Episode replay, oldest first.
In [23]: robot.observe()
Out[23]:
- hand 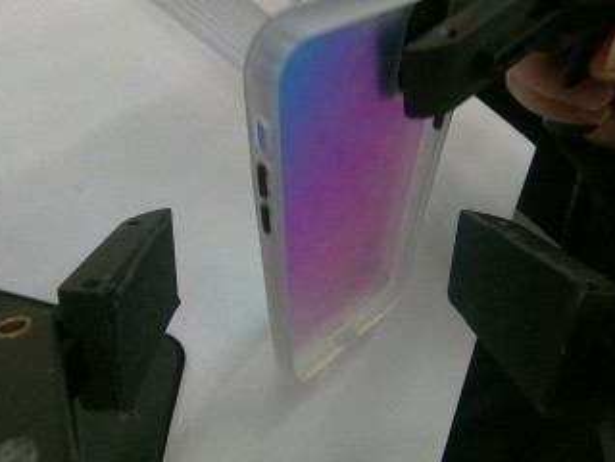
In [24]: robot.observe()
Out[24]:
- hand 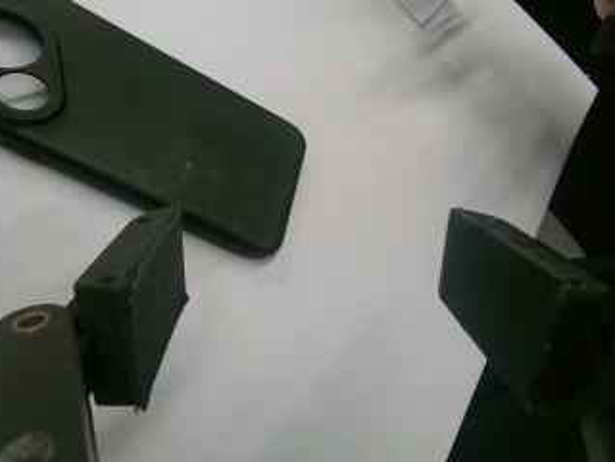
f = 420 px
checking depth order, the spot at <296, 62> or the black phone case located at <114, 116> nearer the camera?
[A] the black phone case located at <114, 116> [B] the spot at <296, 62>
A
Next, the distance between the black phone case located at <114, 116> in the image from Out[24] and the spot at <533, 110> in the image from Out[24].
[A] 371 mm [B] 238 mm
A
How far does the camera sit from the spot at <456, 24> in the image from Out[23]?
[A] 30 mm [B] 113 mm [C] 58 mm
B
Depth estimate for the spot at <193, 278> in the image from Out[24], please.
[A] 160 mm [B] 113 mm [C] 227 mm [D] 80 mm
A
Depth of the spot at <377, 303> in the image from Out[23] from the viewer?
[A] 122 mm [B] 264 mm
B
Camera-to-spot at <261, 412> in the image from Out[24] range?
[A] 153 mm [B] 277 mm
A
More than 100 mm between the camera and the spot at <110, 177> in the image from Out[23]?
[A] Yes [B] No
A
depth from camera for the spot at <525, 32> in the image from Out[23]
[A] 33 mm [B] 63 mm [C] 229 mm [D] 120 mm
D
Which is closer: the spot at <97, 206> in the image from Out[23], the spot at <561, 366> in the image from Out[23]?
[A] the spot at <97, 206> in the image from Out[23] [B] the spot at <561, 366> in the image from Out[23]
B
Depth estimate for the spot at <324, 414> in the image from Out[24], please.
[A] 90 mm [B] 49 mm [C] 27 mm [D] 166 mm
D
